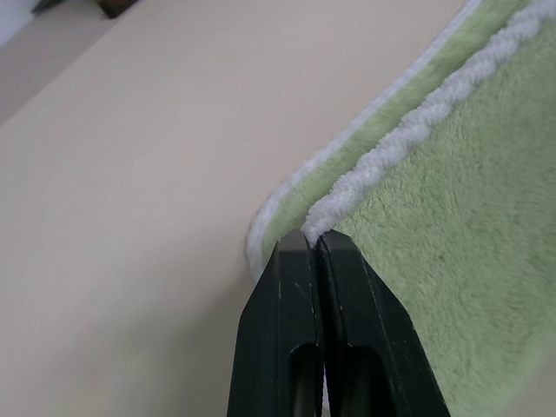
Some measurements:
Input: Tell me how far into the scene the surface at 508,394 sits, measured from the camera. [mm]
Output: About 93 millimetres
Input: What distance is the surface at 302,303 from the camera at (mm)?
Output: About 65 millimetres
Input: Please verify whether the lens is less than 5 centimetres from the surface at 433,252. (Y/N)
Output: N
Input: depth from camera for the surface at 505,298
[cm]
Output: About 10.0 centimetres
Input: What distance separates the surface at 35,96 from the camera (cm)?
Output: About 34.0 centimetres
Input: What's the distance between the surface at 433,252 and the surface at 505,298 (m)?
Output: About 0.024 metres
